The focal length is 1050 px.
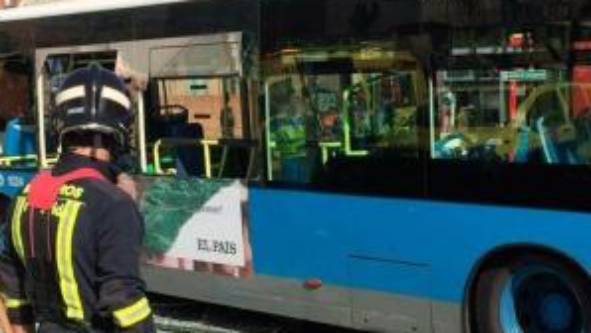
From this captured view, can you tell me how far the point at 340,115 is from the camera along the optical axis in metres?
7.46

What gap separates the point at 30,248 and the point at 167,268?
5.72 m

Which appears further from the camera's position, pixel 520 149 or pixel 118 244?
pixel 520 149

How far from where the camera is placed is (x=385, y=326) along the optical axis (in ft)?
23.9

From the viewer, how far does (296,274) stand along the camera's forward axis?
785 cm

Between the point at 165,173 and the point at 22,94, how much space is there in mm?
2604

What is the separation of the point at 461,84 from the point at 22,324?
3.84 m

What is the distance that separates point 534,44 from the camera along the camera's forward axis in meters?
6.32

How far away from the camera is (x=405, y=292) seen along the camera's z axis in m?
7.12

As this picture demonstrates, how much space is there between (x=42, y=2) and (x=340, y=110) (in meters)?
4.67

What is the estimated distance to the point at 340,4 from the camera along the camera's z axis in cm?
741

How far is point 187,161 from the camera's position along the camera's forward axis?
8.77 metres

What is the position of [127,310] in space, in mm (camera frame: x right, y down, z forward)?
(-500, 430, 3167)

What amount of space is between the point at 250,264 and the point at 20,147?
3.87 meters

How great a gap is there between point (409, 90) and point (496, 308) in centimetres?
155

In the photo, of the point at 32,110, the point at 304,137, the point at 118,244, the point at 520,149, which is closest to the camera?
the point at 118,244

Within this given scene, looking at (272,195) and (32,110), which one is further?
(32,110)

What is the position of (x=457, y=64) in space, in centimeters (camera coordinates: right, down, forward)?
(104, -66, 673)

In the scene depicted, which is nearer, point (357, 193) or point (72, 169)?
point (72, 169)

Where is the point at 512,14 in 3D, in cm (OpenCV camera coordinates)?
(133, -93, 639)

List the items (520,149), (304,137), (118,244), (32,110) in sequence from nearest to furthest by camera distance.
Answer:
(118,244) → (520,149) → (304,137) → (32,110)

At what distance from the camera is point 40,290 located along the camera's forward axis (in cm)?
330

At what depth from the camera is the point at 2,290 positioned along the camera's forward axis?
11.9ft
